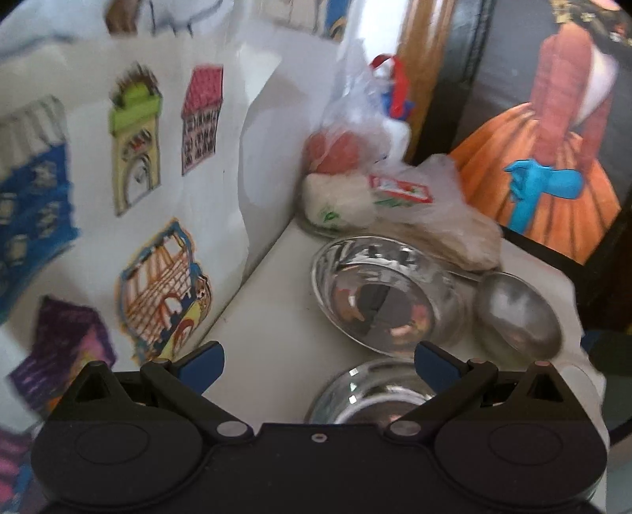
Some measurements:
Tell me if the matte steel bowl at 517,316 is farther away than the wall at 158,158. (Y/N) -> Y
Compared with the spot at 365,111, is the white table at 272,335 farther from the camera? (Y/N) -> N
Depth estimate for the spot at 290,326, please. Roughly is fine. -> 27 cm
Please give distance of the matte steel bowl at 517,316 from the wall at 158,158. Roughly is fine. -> 38 cm
